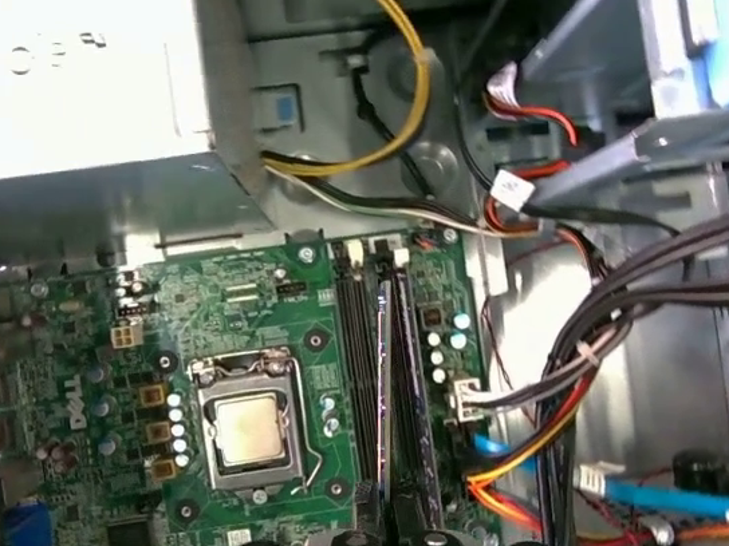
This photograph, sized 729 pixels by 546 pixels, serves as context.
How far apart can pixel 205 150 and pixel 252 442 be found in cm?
17.3

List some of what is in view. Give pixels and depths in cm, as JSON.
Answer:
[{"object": "processor socket", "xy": [248, 430], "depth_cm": 25.5}]

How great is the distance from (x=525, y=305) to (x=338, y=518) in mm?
148

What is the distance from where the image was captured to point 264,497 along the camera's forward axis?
256mm

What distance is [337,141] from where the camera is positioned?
0.925 ft

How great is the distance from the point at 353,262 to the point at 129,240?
0.10 meters

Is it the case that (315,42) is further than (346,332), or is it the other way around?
(315,42)

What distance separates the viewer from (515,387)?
28.5 centimetres

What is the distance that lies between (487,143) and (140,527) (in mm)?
263

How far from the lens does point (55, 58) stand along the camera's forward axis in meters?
0.12

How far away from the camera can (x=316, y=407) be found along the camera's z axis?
0.863 feet

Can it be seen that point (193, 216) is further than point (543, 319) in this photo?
No

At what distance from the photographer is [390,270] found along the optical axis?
0.848 ft

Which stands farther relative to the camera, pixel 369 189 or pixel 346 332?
pixel 369 189

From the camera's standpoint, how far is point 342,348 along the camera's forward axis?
0.26 metres

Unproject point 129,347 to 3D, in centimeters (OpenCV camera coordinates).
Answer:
(-11.6, 3.7, 25.8)

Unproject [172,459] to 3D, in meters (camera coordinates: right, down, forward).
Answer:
(-0.094, 0.092, 0.253)

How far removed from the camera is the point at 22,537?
0.23 m
